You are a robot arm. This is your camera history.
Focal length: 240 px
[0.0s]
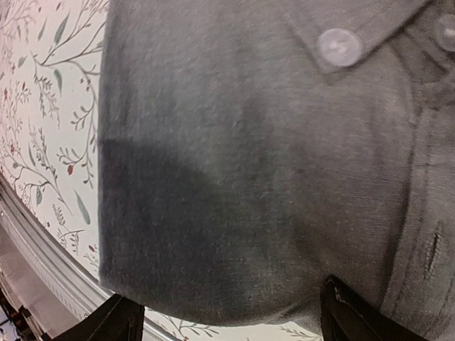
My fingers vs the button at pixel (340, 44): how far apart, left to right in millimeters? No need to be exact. right: 41 millimetres
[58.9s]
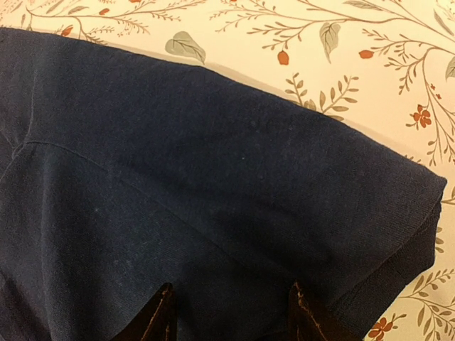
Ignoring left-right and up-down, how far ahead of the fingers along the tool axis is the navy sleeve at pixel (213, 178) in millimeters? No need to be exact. 30 millimetres
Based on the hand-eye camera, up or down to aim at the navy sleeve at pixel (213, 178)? up
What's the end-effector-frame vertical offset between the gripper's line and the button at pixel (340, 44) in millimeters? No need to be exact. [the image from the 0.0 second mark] up: 97 millimetres
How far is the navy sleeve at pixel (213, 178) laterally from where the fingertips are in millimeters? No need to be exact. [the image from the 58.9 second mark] left: 8 millimetres
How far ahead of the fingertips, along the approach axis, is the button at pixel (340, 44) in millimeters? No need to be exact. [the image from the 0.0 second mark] 27 millimetres
